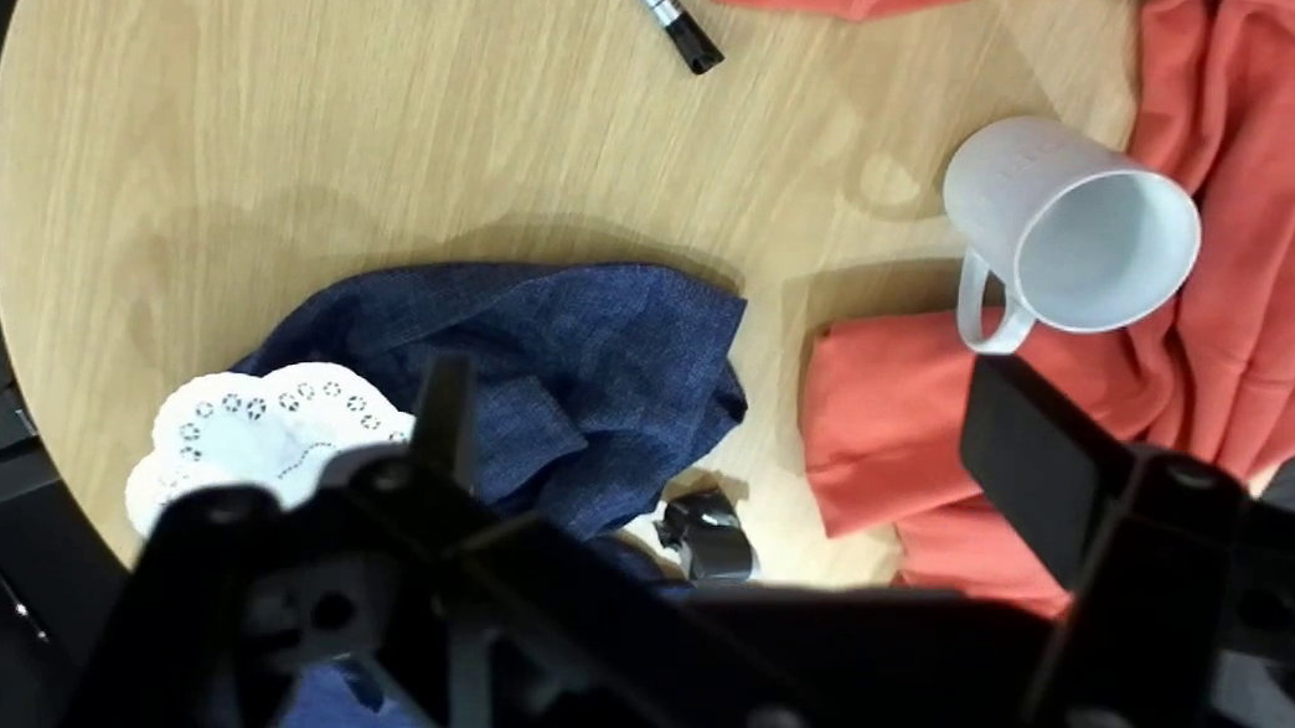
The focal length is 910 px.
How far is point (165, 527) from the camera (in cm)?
10.3
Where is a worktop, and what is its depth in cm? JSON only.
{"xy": [303, 84], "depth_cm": 56.1}
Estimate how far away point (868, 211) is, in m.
0.574
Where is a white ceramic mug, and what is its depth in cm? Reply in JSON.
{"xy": [1072, 231], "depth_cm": 52.2}
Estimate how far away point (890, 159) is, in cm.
55.9
